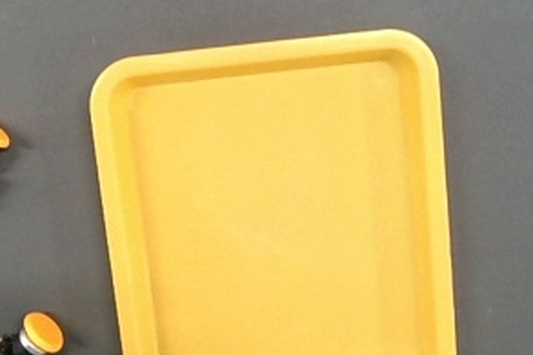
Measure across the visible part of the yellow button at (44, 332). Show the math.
True span ≈ 3.9 cm
Edges: (26, 315), (60, 348)
Span in the image = √((60 − 26)² + (348 − 315)²) = 47 px
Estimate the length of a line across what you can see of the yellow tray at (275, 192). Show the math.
True span ≈ 26.6 cm
Edges: (112, 266), (449, 231)
Span in the image = √((449 − 112)² + (266 − 231)²) = 339 px
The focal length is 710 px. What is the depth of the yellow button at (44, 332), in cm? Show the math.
Distance = focal length × true span / span in the image = 710 × 3.9 / 47 = 58.9 cm
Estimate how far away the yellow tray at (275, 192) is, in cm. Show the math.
Distance = focal length × true span / span in the image = 710 × 26.6 / 339 = 55.7 cm
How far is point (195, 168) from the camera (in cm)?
57.5
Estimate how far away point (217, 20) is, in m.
0.560
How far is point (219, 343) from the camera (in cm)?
59.5
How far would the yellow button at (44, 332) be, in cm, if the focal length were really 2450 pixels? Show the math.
Distance = focal length × true span / span in the image = 2450 × 3.9 / 47 = 203.3 cm
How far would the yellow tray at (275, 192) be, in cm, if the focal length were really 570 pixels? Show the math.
Distance = focal length × true span / span in the image = 570 × 26.6 / 339 = 44.7 cm
